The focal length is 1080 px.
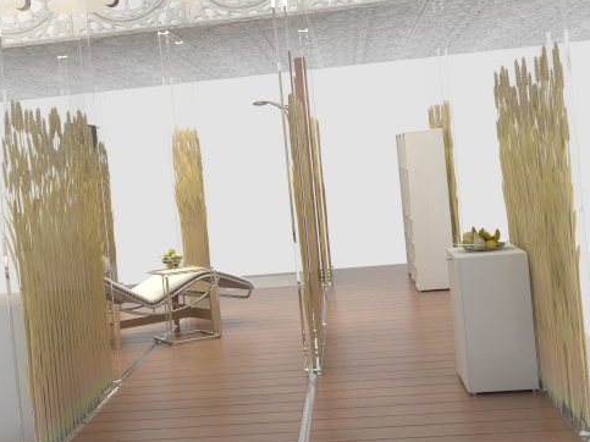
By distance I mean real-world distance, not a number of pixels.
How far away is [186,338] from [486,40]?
9.42 m

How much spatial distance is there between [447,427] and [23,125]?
8.12 ft

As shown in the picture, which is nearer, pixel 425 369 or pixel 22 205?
pixel 22 205

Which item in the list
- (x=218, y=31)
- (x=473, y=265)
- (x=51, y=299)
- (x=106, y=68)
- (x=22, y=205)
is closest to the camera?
(x=22, y=205)

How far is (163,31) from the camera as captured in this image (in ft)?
37.1

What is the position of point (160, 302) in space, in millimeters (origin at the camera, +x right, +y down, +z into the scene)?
(-1117, 675, 8968)

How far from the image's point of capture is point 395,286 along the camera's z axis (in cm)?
1069

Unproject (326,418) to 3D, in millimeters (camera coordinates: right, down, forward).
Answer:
(155, 997, 5569)

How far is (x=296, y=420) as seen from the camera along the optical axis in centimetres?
556

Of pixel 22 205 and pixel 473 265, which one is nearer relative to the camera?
pixel 22 205

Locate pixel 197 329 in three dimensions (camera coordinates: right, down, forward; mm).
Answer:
(-806, 889, 8920)

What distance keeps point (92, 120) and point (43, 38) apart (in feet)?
3.40

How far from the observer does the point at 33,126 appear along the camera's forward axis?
530 cm

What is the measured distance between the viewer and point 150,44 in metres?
12.4

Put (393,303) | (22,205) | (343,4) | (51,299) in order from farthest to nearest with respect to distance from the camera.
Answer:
1. (343,4)
2. (393,303)
3. (51,299)
4. (22,205)

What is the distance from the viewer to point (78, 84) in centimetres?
630

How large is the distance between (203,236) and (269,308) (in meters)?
1.59

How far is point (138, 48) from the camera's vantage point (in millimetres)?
12610

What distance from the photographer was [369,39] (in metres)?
14.5

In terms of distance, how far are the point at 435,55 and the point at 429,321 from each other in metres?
2.89

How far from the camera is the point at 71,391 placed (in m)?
5.61

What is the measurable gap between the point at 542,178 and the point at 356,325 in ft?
11.6

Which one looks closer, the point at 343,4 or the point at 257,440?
the point at 257,440
